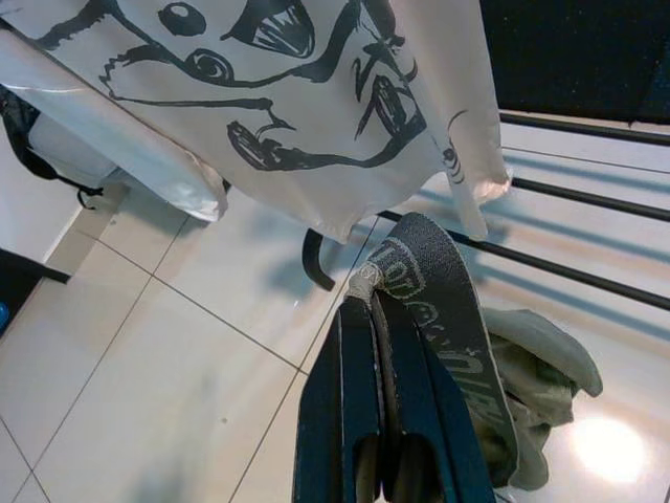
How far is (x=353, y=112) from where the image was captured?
447mm

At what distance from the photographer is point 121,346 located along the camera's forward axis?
3.595 ft

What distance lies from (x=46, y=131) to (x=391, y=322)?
3.677ft

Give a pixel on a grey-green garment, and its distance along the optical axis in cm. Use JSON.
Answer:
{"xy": [461, 345], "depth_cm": 12.2}

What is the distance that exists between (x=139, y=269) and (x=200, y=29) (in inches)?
38.38

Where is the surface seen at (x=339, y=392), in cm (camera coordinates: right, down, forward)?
(0.1, 2.6, 7.4)

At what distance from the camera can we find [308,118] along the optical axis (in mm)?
449

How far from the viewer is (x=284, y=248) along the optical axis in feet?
3.212

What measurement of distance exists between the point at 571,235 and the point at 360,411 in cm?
74.0

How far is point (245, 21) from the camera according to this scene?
342mm

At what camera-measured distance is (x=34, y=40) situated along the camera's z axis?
1.120 ft

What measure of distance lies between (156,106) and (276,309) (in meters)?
0.581

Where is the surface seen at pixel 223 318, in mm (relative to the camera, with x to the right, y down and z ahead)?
(-253, 168, 979)

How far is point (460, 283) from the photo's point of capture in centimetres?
10.9

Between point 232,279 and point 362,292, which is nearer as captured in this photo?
point 362,292

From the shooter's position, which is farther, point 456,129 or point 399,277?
point 456,129

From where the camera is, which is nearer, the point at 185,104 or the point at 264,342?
the point at 185,104

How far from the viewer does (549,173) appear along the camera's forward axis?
2.514 feet
